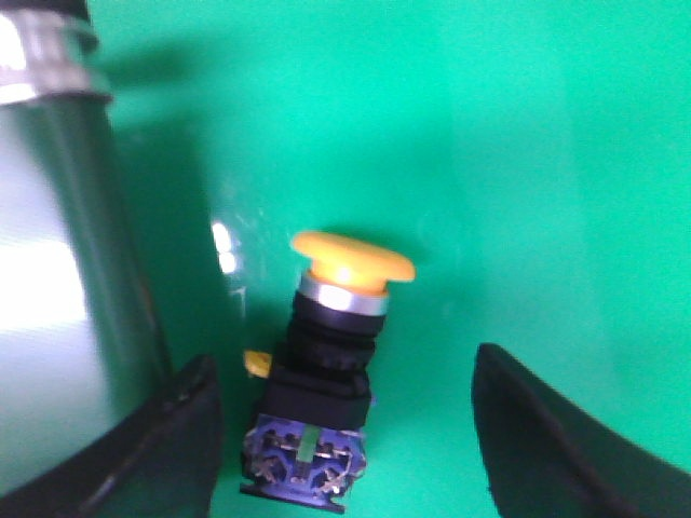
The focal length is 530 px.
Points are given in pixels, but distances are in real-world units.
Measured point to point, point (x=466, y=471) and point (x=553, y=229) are 90 mm apart.
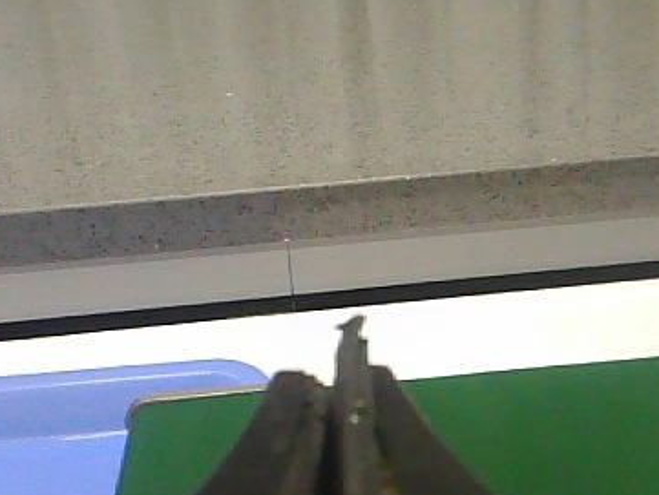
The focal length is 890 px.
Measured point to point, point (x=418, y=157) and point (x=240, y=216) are 126 mm apart.
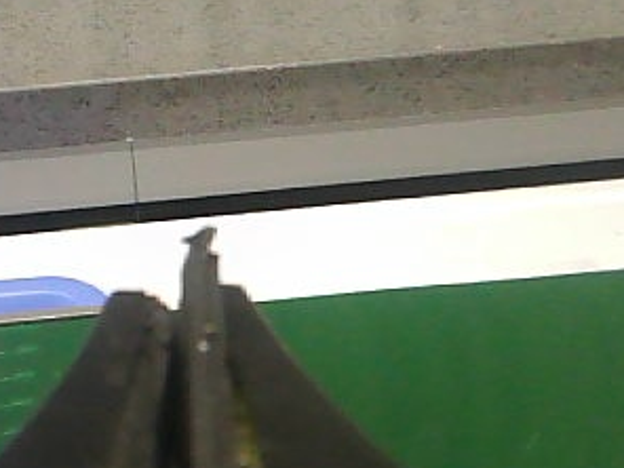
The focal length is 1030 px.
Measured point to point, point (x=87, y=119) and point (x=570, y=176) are 291 mm apart.
